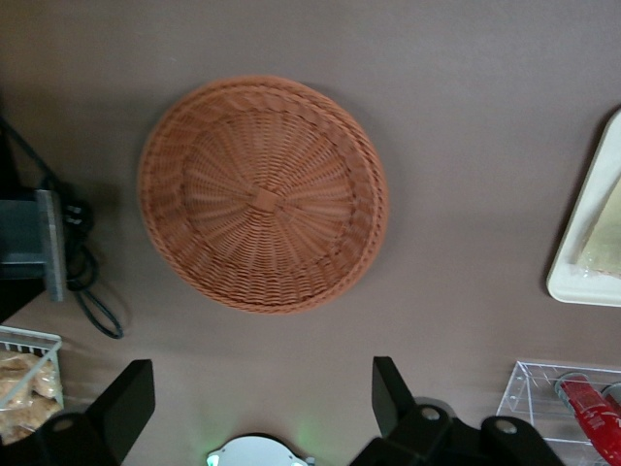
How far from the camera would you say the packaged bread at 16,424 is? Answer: 24 in
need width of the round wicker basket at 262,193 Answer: 11 in
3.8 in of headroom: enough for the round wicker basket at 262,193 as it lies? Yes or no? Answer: yes
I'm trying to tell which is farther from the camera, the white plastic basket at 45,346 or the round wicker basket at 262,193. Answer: the white plastic basket
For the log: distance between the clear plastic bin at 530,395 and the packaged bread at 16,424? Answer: 33 in
